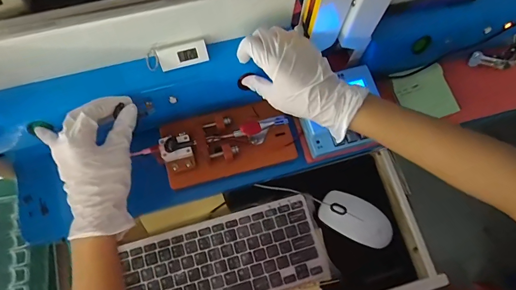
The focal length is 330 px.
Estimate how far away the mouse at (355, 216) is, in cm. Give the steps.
Opposite edges: (321, 201), (392, 237)
Physical size ≈ 11.3 cm
Size in the image = sqrt((392 - 321)^2 + (237 - 201)^2) = 80 px
Distance from the camera = focal length * physical size / size in the image = 330 * 11.3 / 80 = 46.6 cm
